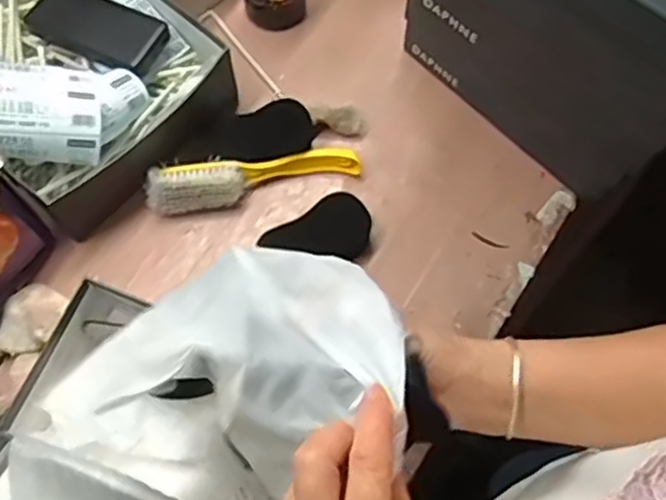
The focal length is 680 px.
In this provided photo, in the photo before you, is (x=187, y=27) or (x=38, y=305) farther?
(x=187, y=27)

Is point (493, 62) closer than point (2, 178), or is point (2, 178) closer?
point (2, 178)

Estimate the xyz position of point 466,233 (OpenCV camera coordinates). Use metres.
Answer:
(0.142, -0.018, 0.743)

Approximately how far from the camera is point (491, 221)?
2.441 ft

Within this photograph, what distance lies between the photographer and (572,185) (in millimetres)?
744

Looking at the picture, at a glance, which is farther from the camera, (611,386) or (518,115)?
(518,115)

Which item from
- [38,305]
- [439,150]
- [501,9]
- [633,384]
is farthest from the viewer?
[439,150]

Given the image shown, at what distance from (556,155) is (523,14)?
0.566ft

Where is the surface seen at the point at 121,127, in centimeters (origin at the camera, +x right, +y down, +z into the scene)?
(-22.4, -13.0, 70.3)

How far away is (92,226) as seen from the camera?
28.99 inches

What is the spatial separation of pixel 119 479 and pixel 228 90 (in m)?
0.417

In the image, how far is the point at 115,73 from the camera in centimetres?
70.5

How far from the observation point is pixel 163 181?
71.3cm

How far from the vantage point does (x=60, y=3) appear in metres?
0.761

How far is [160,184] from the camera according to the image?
711 millimetres

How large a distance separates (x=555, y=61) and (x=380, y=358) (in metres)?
0.385

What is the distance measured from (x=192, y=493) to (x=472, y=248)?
0.374m

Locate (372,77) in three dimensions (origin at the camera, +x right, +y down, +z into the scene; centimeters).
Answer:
(4.8, -21.2, 83.4)

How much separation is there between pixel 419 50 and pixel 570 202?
0.805 feet

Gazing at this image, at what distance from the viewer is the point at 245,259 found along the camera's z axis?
1.558 feet

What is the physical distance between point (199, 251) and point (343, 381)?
1.358 ft

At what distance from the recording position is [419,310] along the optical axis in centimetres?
71.4

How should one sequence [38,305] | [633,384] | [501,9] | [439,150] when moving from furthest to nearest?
[439,150], [38,305], [501,9], [633,384]
